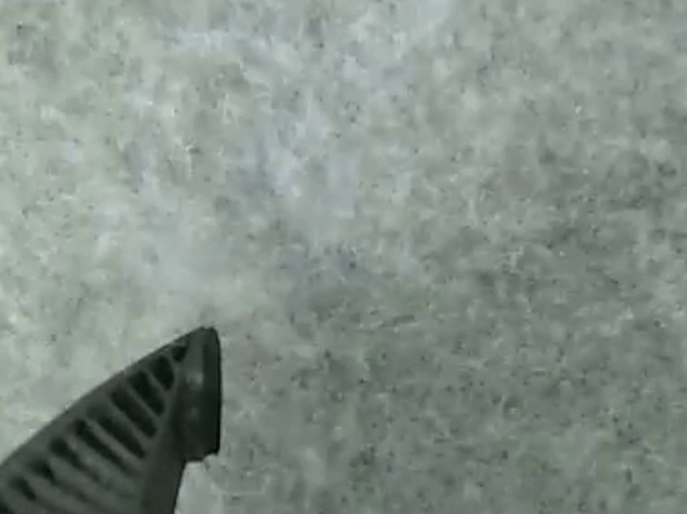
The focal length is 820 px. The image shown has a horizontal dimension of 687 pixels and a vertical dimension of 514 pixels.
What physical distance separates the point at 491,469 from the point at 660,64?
7.5 cm

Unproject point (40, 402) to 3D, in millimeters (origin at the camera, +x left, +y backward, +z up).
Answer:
(49, -131, -24)

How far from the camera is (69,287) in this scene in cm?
13.4

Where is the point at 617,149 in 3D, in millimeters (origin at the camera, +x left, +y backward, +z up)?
(-46, -143, 18)

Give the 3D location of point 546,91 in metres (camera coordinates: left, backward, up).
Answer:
(-0.035, -0.143, 0.028)

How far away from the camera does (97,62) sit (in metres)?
0.137

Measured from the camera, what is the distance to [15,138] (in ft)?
0.443

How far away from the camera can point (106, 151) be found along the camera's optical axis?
136 mm

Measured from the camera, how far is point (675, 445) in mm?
140

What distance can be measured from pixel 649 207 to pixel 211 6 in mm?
82

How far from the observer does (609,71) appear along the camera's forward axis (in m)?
0.144

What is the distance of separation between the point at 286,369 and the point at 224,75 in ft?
0.167

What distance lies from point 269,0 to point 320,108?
2.1 cm

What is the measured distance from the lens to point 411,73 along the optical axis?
14.1 cm

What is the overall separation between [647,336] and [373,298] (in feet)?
0.151

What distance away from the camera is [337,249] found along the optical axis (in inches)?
5.42

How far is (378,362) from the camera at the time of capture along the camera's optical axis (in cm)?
13.7

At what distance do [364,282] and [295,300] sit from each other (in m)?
0.012
